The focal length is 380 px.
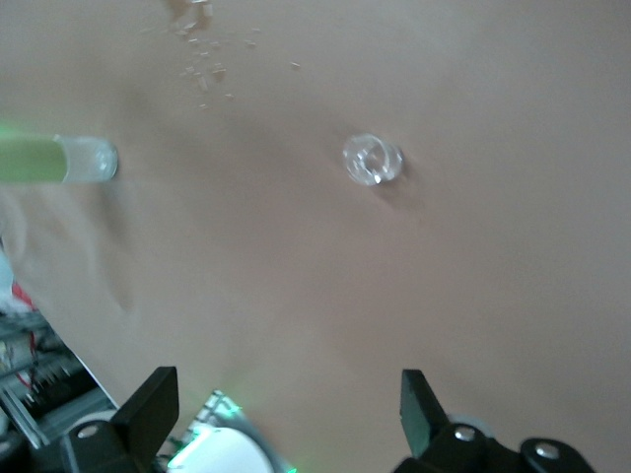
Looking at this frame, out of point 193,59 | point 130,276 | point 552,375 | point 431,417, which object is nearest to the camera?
point 431,417

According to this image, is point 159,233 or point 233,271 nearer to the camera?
point 233,271

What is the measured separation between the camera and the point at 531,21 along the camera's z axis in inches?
13.67

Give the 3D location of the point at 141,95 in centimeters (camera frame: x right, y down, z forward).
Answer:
(-27.8, -22.5, 59.6)

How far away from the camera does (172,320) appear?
65.8 cm

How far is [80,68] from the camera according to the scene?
0.652 meters

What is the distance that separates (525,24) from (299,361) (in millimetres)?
475

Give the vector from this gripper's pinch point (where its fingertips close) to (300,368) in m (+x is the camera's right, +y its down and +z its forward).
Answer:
(-0.015, 0.126, 0.382)

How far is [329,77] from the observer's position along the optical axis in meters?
0.447

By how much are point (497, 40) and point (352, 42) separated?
151 mm

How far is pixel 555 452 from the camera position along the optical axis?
0.094m

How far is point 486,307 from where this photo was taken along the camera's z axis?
41.2 cm

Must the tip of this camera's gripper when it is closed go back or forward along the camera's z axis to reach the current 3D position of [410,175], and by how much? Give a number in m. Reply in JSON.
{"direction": "forward", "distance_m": 0.261}

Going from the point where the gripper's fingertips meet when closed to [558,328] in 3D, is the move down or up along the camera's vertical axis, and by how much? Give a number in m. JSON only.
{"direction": "down", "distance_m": 0.032}

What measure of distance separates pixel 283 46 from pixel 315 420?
50.8 cm

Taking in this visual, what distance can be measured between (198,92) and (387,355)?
0.444 metres

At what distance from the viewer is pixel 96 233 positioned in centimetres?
71.3

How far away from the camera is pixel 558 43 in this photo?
1.120ft

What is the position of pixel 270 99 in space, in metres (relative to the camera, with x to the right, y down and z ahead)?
(-0.061, -0.179, 0.490)

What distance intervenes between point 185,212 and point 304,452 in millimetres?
410

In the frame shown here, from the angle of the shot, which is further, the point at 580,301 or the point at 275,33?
the point at 275,33

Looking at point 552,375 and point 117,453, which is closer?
point 117,453

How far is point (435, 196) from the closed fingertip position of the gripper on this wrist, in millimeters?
307

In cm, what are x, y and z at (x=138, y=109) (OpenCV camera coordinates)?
(-28.6, -20.5, 60.4)

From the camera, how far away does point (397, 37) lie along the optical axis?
0.404 meters

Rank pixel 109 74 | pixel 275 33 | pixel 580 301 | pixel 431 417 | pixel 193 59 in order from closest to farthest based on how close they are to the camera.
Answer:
pixel 431 417 → pixel 580 301 → pixel 275 33 → pixel 193 59 → pixel 109 74

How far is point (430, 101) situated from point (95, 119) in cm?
57.2
